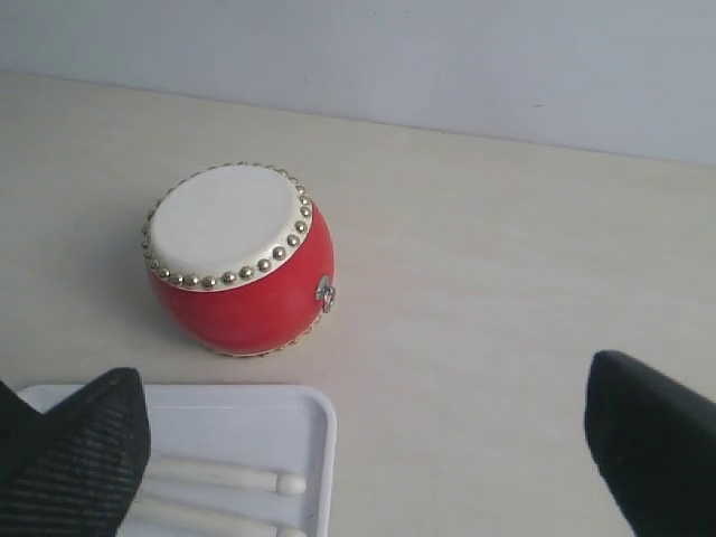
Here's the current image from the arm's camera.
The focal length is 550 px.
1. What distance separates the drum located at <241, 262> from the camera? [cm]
roughly 36.3 centimetres
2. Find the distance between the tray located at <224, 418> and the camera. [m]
roughly 0.403 metres
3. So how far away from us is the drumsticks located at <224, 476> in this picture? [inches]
roughly 14.8 inches
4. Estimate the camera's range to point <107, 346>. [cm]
roughly 46.1 centimetres
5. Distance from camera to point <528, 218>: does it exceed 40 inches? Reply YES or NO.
NO
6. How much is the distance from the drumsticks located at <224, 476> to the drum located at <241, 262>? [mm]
roughly 146 millimetres
